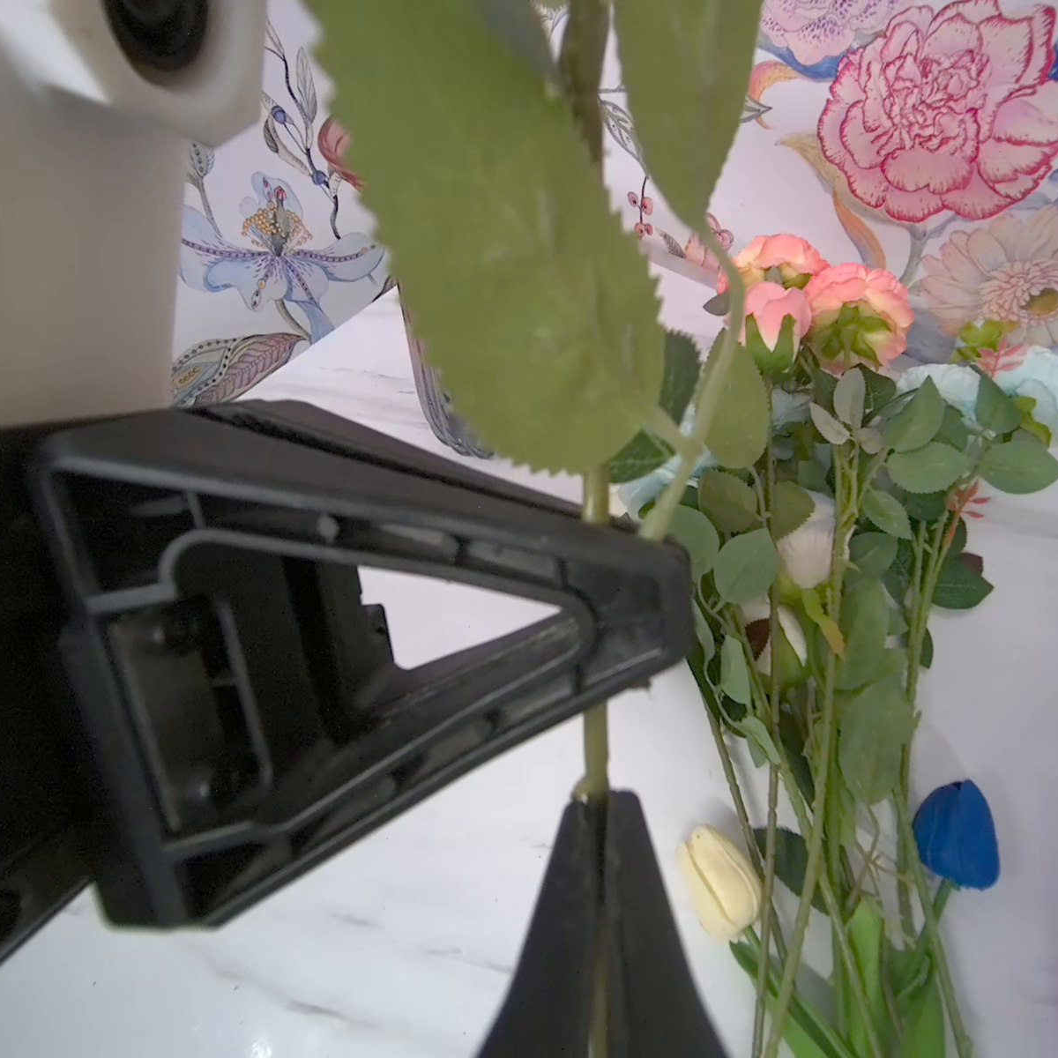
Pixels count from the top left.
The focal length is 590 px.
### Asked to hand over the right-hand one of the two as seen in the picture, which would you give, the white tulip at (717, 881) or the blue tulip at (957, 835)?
The blue tulip

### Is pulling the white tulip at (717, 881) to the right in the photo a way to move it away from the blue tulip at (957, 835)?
No

